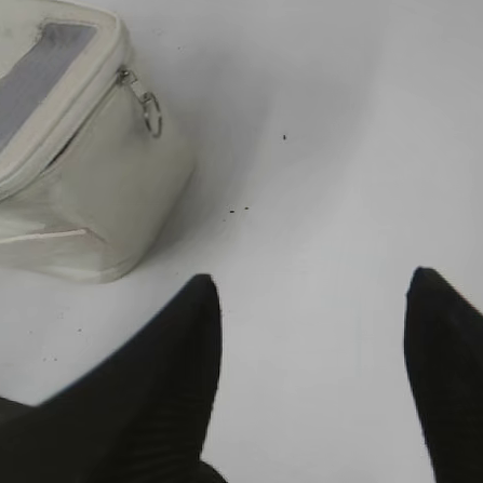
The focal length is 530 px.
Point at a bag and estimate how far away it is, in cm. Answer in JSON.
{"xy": [68, 171], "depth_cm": 28.9}
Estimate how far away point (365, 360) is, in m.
0.327
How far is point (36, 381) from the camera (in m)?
0.358
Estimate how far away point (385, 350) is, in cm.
32.8
